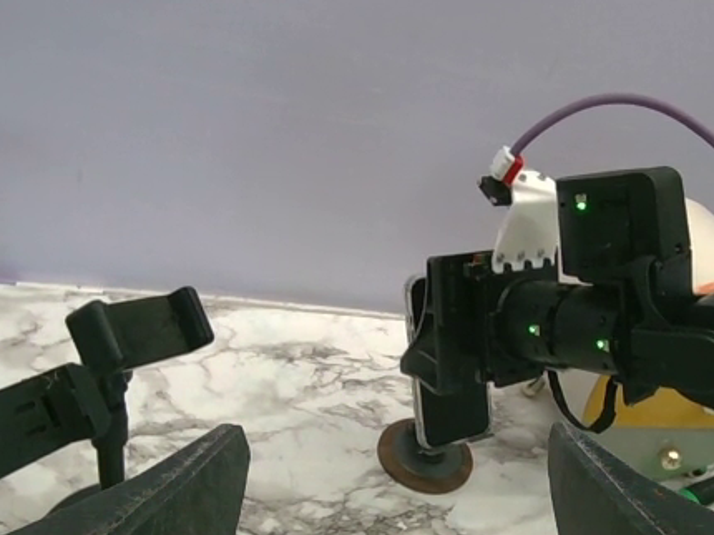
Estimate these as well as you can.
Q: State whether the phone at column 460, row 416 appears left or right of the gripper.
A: right
